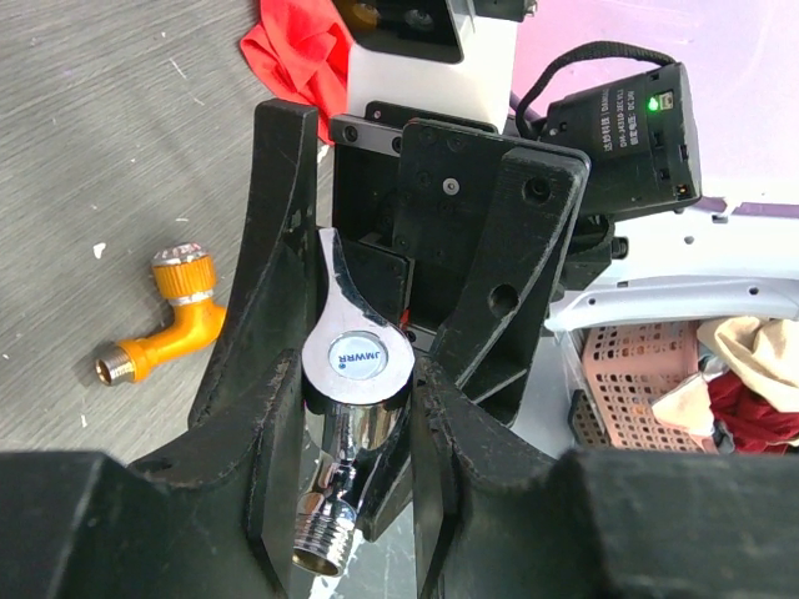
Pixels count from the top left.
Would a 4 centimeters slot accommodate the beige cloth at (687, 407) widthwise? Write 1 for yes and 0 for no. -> 0
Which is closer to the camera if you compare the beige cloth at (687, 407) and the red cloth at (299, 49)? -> The red cloth.
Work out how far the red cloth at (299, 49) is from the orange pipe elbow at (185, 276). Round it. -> 24 centimeters.
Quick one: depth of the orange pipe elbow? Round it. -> 35 centimeters.
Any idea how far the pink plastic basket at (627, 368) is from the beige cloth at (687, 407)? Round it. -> 10 centimeters.
